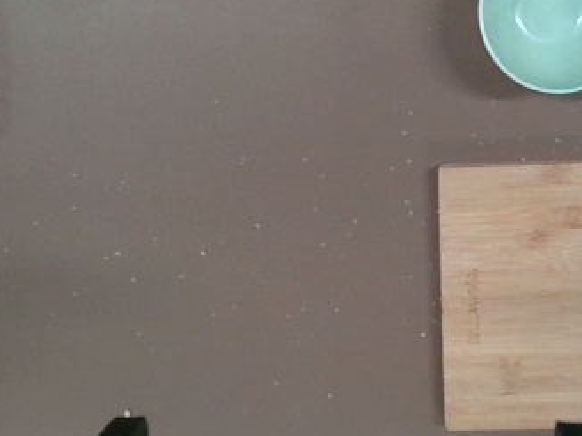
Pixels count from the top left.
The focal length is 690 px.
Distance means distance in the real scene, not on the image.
Can you estimate how far the spot at pixel (18, 247) is from the spot at pixel (43, 295)?
47 millimeters
Depth comparison between the spot at pixel (18, 247) and the spot at pixel (387, 123): which is farther?
the spot at pixel (18, 247)
Say the depth of the spot at pixel (259, 389).
638 millimeters
Tell me how far into the scene the spot at pixel (61, 146) sits, measured from the camera.
614 millimeters
how about the spot at pixel (82, 116), is it farther than 410 millimeters from the camera
(Y/N)
Y
